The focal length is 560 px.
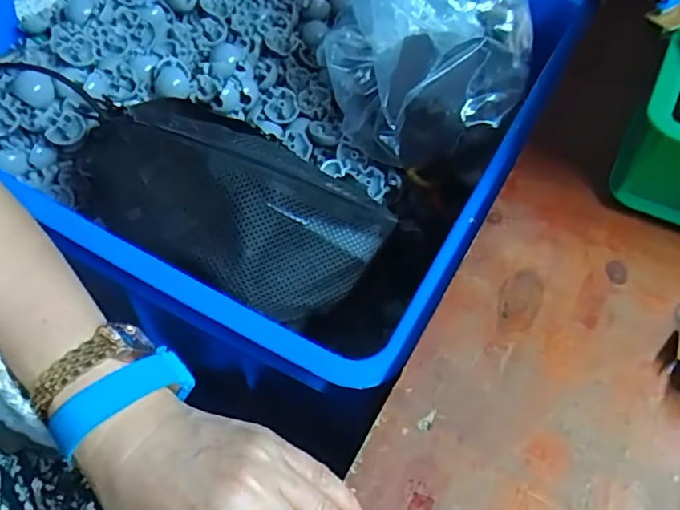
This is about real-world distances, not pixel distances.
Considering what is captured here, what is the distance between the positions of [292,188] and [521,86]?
0.264 m

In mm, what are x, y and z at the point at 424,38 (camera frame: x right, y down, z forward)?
(82, -211, 547)

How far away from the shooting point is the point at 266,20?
68.7 centimetres

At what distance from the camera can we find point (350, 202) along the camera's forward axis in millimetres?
473

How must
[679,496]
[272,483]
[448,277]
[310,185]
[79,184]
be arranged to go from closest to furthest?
1. [272,483]
2. [679,496]
3. [448,277]
4. [310,185]
5. [79,184]

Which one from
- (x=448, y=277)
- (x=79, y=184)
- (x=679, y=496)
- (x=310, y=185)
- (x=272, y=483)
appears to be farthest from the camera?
(x=79, y=184)

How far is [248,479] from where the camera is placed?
24.4cm

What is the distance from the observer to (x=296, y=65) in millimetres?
665

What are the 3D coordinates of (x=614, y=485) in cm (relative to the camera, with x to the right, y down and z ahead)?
(15.6, 13.1, 31.8)

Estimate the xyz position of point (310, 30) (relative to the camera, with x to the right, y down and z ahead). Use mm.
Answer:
(-36, -277, 691)

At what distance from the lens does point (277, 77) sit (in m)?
0.652

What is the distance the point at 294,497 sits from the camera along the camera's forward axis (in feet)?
0.850

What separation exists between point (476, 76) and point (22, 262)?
0.415 meters

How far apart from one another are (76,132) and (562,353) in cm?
48.8

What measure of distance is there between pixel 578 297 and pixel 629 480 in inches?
4.74

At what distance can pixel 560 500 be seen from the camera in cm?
31.4

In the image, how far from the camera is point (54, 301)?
0.993 feet

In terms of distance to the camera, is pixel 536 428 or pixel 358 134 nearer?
pixel 536 428

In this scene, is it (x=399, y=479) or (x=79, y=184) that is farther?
(x=79, y=184)

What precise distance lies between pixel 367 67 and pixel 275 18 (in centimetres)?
21.0

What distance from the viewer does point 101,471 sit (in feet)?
0.855

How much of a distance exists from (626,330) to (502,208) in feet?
0.404
